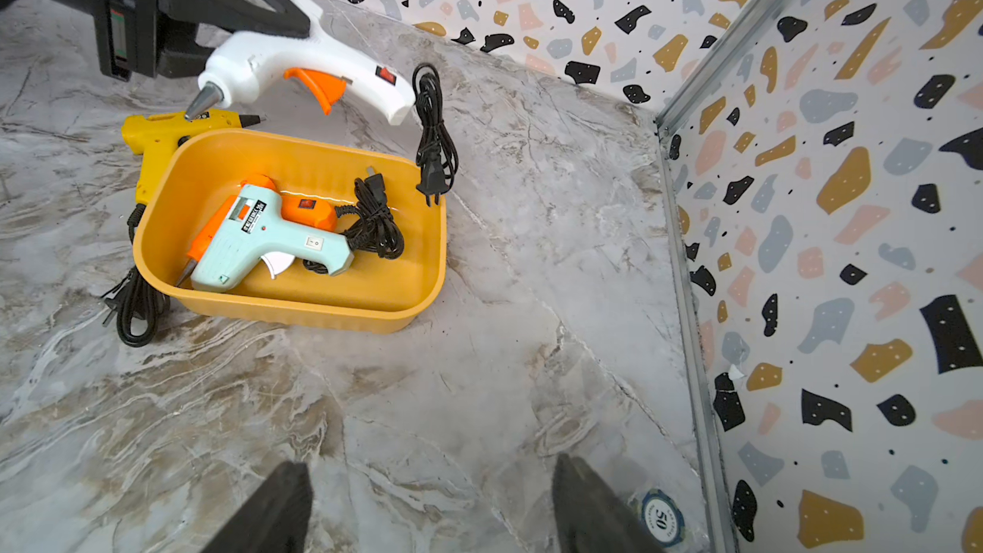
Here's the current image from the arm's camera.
**Question:** Tell me if the yellow box at (408, 284) is further right than the fingers. Write 1 for yes and 0 for no.
**Answer:** 0

**Question:** Move the end effector until it points at the white glue gun at (254, 58) — how far in each direction, sideways and vertical? No need to be exact.
**Answer:** 105 millimetres left; 78 millimetres up.

**Question:** How much farther forward along the gripper's pointing direction is the white glue gun at (254, 58) than the fingertips? No need to be exact.
**Answer:** 187 millimetres.

